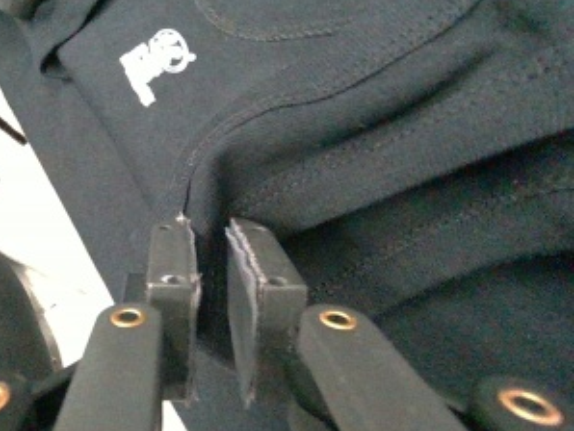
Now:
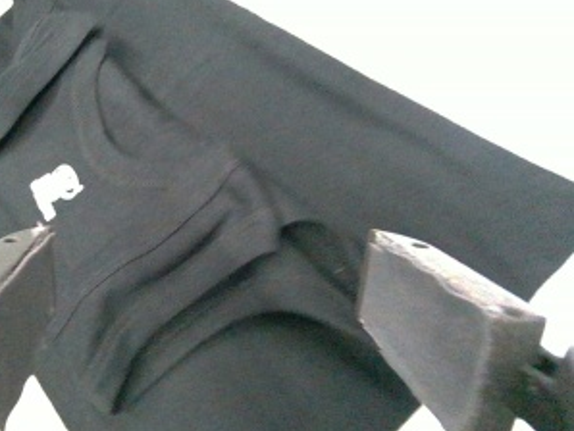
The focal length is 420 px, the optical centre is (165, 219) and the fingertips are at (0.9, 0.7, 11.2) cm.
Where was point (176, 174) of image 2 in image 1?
[361, 4]
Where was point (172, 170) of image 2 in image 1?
out of view
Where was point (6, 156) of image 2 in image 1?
[90, 28]
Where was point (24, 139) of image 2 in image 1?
[115, 1]
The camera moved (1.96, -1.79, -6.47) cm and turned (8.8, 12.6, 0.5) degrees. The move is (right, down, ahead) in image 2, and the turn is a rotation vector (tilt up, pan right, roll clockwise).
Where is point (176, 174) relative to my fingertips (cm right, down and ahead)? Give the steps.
In image 1: (361, 4)
Lens distortion: small
With the camera's turn undone = (361, 4) rotated by (-8.8, -12.6, -0.5) degrees = (248, 91)
Disparity in y = 91 - 174 = -83 px
Pixels from centre = 91 - 219 = -128 px
Depth = (focal length * move down - pixels from centre * move ahead) / disparity = (420 * (-1.79) - (-128) * (-6.47)) / (-83) = (-751.8 - 828.16) / (-83) = -1579.96 / (-83) = 19.0 cm
Right of the camera = (x - centre x) * depth / focal length = (176 - 165) * 19.0 / 420 = 0.5 cm
Down from the camera = (y - centre y) * depth / focal length = (174 - 219) * 19.0 / 420 = -2.0 cm
Offset = (right, down, depth) - fingertips = (0.5, -2.0, 19.0) - (0.9, 0.7, 11.2) = (-0.4, -2.7, 7.8) cm
If I closed now, would that point be between the fingertips? no
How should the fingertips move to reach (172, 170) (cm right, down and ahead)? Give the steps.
In image 1: out of view, so can't triangulate
Depth: about 19.2 cm
Right of the camera = (x - centre x) * depth / focal length = (172 - 165) * 19.2 / 420 = 0.3 cm
Down from the camera = (y - centre y) * depth / focal length = (170 - 219) * 19.2 / 420 = -2.2 cm
Offset = (right, down, depth) - fingertips = (0.3, -2.2, 19.2) - (0.9, 0.7, 11.2) = (-0.6, -2.9, 8.0) cm
If I closed now, would that point be between the fingertips? no
